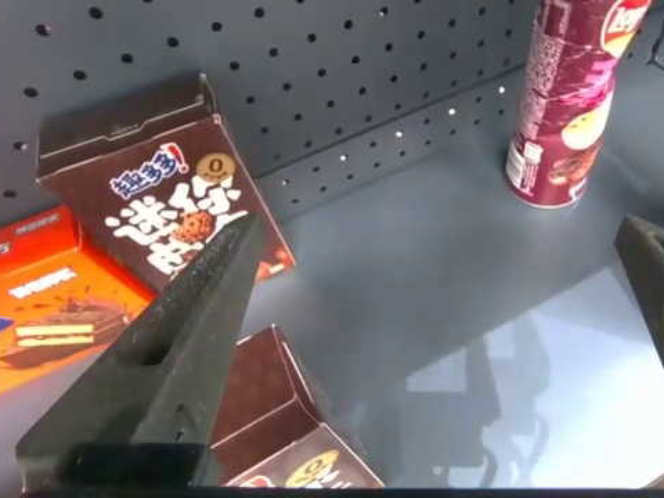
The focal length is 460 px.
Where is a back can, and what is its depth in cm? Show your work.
Location: (565, 111)
Edge pixels: (526, 80), (608, 109)
Size in the image = √((608 − 526)² + (109 − 80)²) = 87 px
True size ≈ 5.5 cm
Depth = focal length × true size / size in the image = 460 × 5.5 / 87 = 29.1 cm
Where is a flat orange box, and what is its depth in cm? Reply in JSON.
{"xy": [32, 305], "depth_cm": 26.9}
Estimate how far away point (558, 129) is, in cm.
29.4
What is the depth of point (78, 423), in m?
0.063
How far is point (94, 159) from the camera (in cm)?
22.1
